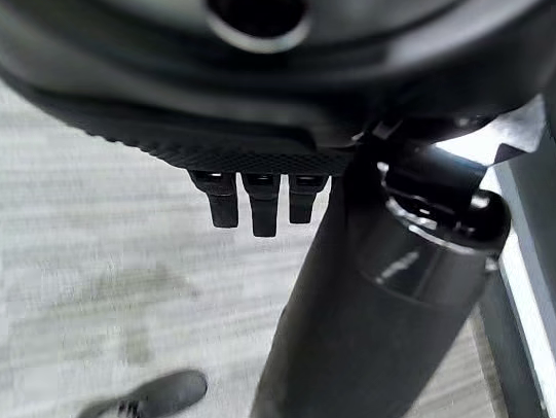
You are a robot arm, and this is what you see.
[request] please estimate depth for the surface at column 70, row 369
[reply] 510 mm
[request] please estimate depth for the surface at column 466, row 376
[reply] 649 mm
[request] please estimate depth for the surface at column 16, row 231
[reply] 544 mm
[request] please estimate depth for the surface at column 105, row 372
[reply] 517 mm
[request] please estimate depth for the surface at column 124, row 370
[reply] 523 mm
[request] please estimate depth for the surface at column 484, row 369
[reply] 664 mm
